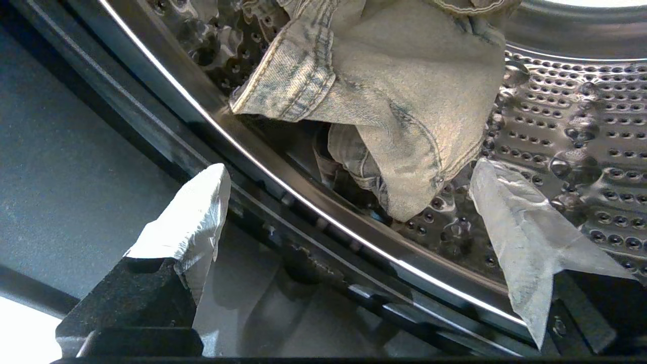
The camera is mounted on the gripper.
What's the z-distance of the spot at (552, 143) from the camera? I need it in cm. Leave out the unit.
32.7
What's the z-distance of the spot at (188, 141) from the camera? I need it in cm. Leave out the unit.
15.1
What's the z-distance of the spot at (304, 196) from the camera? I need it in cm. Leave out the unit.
16.8
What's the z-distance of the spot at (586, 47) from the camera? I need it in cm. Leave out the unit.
37.7
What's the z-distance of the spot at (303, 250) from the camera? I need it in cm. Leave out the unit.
17.0
